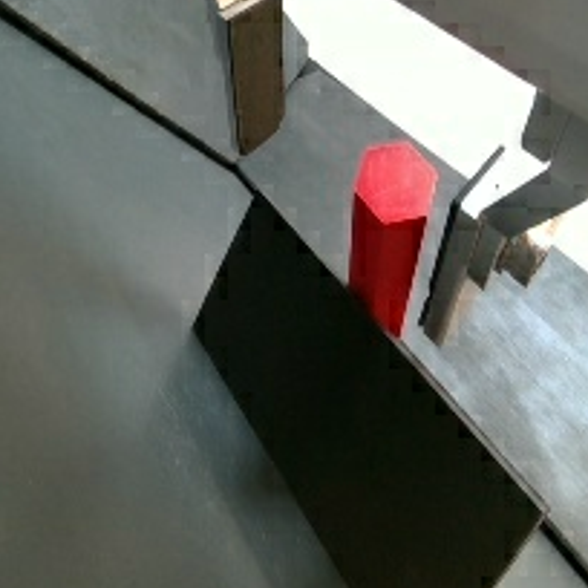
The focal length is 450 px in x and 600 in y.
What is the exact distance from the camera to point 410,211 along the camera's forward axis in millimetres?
114

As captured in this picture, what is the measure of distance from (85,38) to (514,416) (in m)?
0.405

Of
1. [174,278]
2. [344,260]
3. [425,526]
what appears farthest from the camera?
[344,260]

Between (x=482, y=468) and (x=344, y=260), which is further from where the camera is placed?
(x=344, y=260)

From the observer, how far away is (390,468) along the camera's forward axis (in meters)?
0.124

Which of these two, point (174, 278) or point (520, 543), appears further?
point (174, 278)

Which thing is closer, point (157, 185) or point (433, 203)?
point (157, 185)

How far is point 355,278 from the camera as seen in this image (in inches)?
5.55

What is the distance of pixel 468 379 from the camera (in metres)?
0.354

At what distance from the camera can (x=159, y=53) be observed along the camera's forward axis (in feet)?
1.414

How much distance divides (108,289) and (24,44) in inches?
9.49

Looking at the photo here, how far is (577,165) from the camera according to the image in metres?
0.083

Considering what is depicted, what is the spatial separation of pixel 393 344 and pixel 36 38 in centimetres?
34.7

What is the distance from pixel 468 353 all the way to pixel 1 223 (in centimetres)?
32.9

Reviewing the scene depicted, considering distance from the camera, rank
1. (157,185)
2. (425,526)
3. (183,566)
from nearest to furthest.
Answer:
(183,566) → (425,526) → (157,185)

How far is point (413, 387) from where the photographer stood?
12.3cm

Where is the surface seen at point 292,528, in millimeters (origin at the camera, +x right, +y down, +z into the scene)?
(0, 51, 129)

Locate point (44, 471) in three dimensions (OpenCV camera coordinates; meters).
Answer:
(-0.050, 0.027, 0.091)

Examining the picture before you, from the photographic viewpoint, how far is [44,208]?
0.169m

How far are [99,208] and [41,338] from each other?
94mm

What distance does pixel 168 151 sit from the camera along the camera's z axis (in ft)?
1.246

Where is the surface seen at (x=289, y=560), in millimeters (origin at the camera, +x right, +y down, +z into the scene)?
(-1, 53, 119)

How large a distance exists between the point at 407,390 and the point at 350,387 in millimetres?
18
